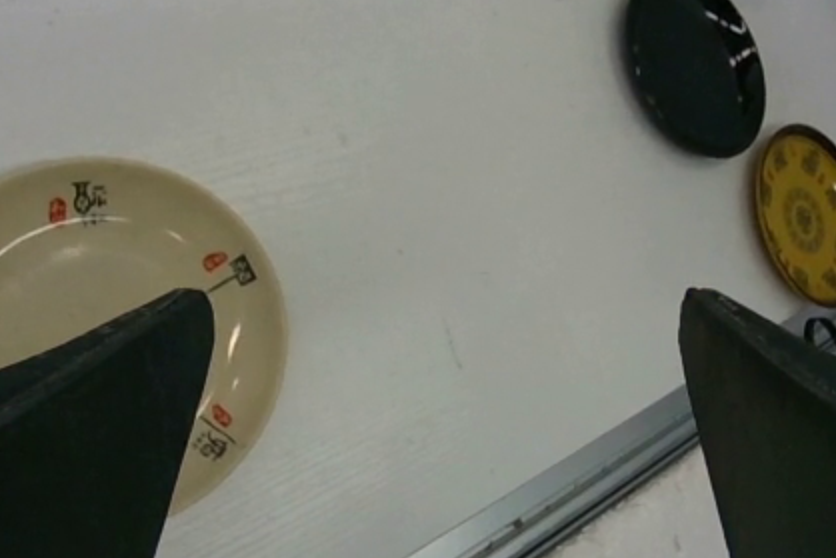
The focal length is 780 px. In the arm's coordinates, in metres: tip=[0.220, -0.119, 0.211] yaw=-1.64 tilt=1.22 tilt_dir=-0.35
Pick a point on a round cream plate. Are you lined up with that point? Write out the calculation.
Round cream plate: pixel (61, 247)
Going straight down, the gripper lands at: (141, 363)
Gap right in the image ≈ -0.037 m
Gap up in the image ≈ 0.046 m
Image right, in the arm's axes = (cos(yaw), sin(yaw)) = (cos(-1.64), sin(-1.64)) = (-0.069, -0.998)
Image up, in the arm's axes = (-sin(yaw), cos(yaw)) = (0.998, -0.069)
Move = gap right × image right + gap up × image up = -0.037 × (-0.069, -0.998) + 0.046 × (0.998, -0.069) = (0.048, 0.034) m
Target = tip + move = (0.220, -0.119) + (0.048, 0.034) = (0.268, -0.085) m
Distance to move = √(0.048² + 0.034²) = 0.059 m
Lined up (within 0.02 m)? 0.059 ≥ 0.02, so no
